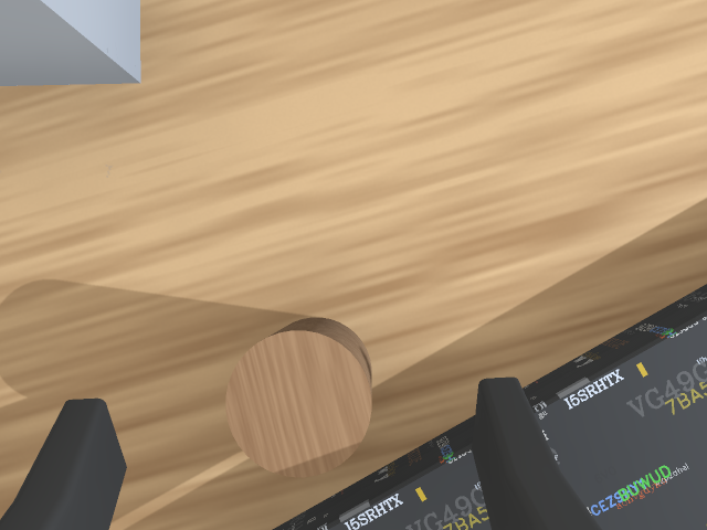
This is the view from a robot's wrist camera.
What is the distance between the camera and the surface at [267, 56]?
0.175 meters
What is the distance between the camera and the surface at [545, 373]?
0.172 meters
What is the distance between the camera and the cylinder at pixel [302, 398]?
0.132 meters
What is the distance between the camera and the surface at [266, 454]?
0.132 meters
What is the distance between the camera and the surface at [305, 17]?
0.175 meters
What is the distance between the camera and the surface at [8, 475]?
0.175 meters
